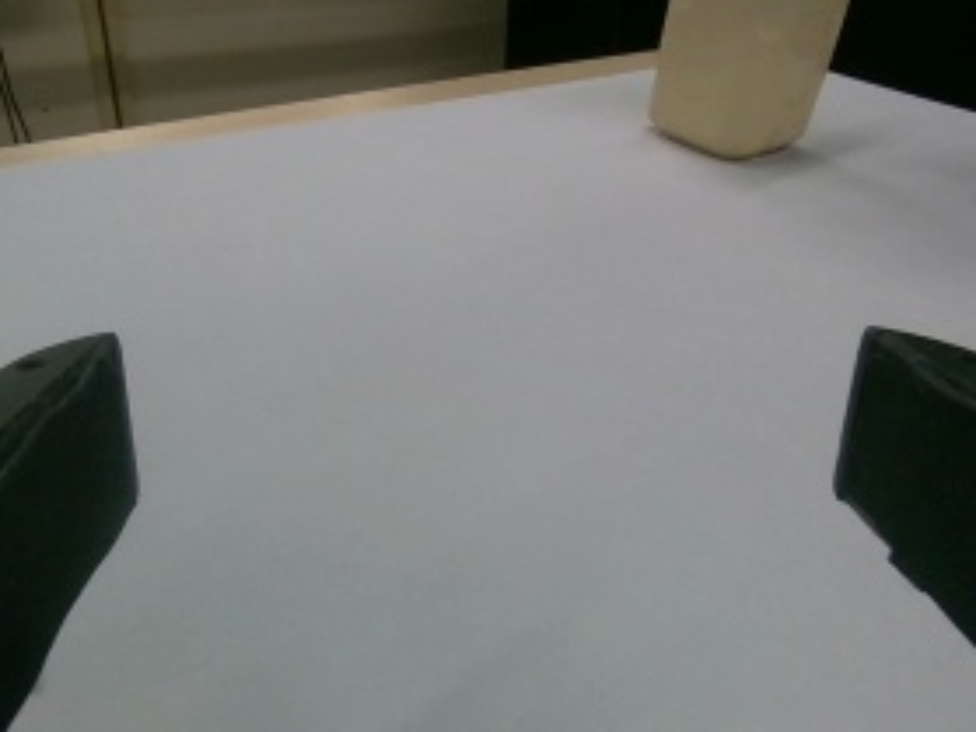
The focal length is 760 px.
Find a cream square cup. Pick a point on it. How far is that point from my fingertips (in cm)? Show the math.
Where the fingertips would meet: at (474, 362), depth ≈ 11.4 cm
Cream square cup: at (743, 50), depth ≈ 42.9 cm
Forward = object depth - fingertip depth = 42.9 - 11.4 = 31.5 cm
Right of the fingertips ≈ 17.9 cm
Down from the fingertips ≈ -15.6 cm
Straight-line distance = √(forward² + right² + down²) = √(31.5² + 17.9² + (-15.6)²) = 39.4 cm
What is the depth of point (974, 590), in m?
0.077
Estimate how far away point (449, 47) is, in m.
1.858
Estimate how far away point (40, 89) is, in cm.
137.7
